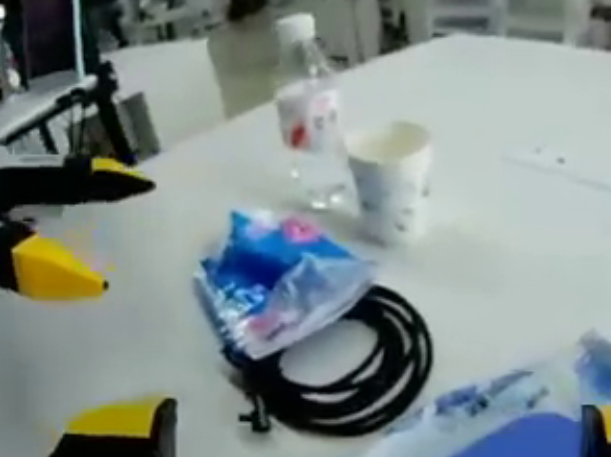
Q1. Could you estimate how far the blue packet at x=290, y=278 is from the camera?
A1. around 247 millimetres

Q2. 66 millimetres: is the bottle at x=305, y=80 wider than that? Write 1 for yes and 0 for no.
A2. 0

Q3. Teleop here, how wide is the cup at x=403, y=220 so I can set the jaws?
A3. around 52 millimetres

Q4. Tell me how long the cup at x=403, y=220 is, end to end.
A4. around 97 millimetres

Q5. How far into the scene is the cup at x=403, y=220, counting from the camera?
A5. around 338 millimetres

